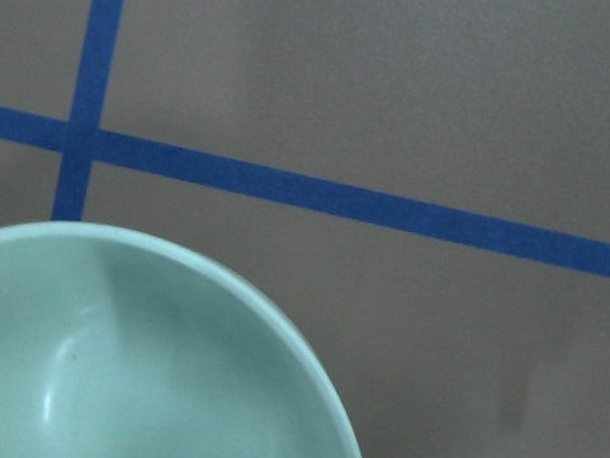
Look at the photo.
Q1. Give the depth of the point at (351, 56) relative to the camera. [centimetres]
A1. 17.6 cm

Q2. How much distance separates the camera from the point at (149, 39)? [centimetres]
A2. 18.2 cm

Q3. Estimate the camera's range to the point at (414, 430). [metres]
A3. 0.185 m

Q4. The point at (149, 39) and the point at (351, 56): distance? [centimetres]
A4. 6.3 cm

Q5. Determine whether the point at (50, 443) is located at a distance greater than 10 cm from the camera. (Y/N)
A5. Y

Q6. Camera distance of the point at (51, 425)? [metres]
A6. 0.180 m

